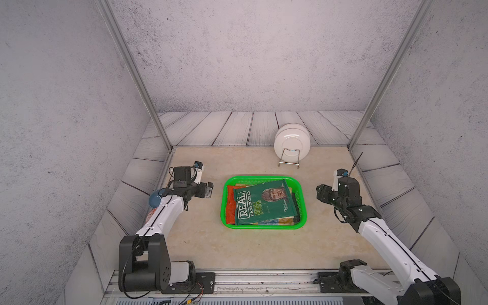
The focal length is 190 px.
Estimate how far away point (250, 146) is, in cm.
126.8
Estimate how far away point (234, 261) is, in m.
0.803
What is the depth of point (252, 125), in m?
1.147
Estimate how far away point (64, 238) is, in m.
0.562
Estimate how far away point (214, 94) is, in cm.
100.4
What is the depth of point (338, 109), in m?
1.069
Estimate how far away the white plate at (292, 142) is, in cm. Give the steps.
Real size ≈ 21.3 cm
Opposite edges: (292, 123), (292, 161)
Size in pixels = 161 - 123 = 38 px
Distance = focal length · real size / size in pixels = 190 · 21.3 / 38 = 106.5 cm
